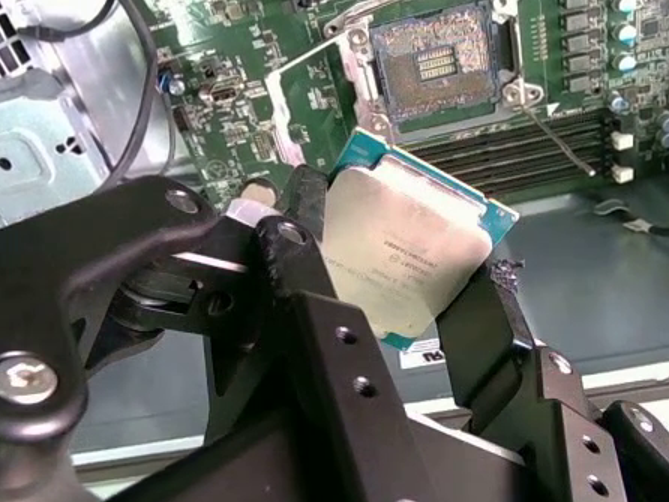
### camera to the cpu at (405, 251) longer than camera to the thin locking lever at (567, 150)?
No.

